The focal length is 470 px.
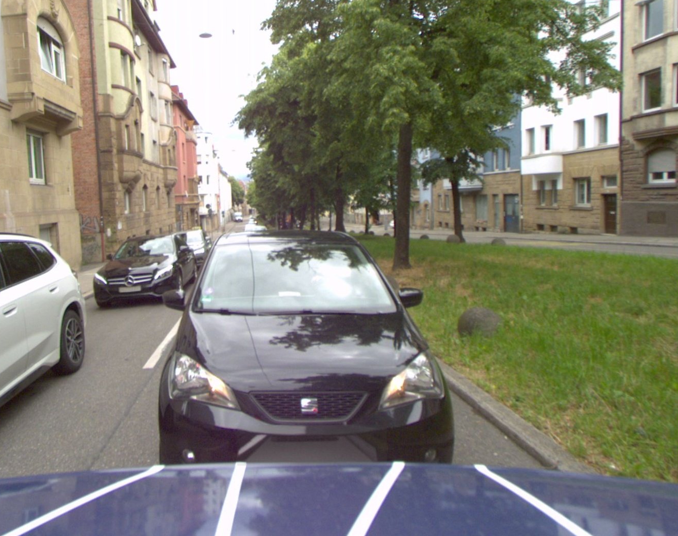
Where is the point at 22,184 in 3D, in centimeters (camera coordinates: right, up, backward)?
(-915, 235, -1169)

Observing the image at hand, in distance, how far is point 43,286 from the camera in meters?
4.46

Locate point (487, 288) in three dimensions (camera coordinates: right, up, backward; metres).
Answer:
(2.54, -0.33, -9.46)

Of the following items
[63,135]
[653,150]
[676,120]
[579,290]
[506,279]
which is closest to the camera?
[579,290]

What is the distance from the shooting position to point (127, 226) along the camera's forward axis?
2213 cm

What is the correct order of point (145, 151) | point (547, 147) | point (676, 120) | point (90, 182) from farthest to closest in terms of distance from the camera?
point (547, 147), point (145, 151), point (676, 120), point (90, 182)

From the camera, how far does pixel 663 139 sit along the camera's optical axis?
2396 centimetres

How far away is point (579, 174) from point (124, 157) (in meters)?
24.9

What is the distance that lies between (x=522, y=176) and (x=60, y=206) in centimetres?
2985

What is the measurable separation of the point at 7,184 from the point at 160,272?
611 cm

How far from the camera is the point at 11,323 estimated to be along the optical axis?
140 inches

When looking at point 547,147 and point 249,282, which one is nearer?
point 249,282

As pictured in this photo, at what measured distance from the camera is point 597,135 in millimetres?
27764

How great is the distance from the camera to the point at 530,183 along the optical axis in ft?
111

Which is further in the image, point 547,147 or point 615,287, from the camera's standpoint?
point 547,147

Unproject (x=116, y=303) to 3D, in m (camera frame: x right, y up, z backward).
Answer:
(-4.45, -0.74, -8.62)

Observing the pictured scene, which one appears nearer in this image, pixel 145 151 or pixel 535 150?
pixel 145 151

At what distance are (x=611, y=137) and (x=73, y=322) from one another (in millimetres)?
28223

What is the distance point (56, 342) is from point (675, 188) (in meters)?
25.9

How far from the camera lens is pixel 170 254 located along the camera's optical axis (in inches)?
420

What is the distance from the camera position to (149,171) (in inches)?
1074

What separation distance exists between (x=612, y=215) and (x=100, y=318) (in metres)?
26.8

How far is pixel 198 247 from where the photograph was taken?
1582 cm
